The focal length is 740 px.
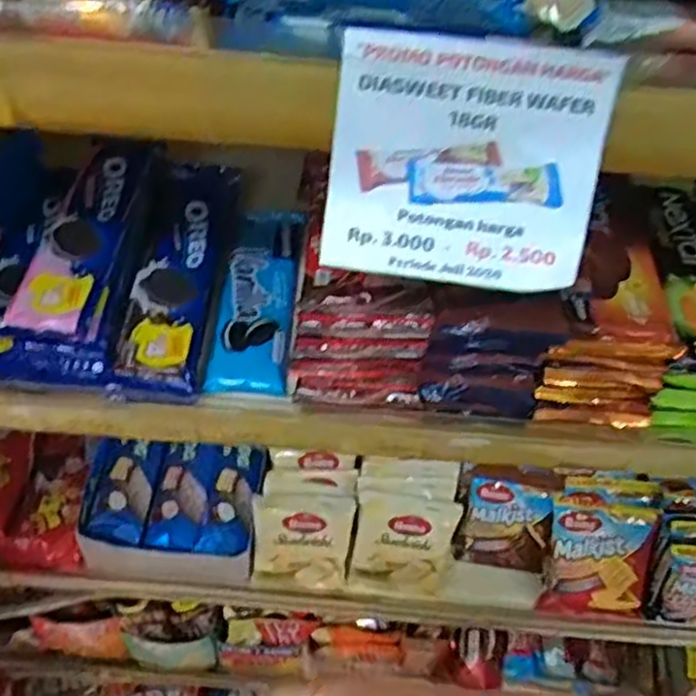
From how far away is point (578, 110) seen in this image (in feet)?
0.842

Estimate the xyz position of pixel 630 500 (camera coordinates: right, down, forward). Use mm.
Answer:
(240, 130, 625)

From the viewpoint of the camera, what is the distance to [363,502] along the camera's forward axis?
60.4 centimetres

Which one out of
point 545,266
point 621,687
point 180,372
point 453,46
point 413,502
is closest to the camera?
point 453,46

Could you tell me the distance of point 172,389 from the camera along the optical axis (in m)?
0.406

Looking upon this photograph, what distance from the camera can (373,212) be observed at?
27.3 centimetres

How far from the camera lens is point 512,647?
80.7 cm

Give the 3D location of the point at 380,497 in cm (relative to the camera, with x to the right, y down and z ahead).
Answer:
(2.7, 12.3, 60.5)

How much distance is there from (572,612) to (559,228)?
0.467 meters

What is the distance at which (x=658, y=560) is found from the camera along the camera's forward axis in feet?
1.993

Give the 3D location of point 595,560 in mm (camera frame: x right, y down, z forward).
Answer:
(208, 178, 618)

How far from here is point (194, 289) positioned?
44.5 cm

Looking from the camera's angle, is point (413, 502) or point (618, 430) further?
point (413, 502)

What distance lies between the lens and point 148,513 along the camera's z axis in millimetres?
624

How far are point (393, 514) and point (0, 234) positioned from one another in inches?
14.09

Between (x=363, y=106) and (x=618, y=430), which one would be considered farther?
(x=618, y=430)

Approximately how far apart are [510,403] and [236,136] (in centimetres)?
21.9

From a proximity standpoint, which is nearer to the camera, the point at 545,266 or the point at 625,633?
the point at 545,266

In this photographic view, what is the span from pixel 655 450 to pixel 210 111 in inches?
12.63

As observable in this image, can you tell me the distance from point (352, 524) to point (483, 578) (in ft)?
0.678

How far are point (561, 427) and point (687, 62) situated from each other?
0.213 metres

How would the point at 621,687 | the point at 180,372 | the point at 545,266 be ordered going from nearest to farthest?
the point at 545,266, the point at 180,372, the point at 621,687

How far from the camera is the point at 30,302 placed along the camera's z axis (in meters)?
0.401
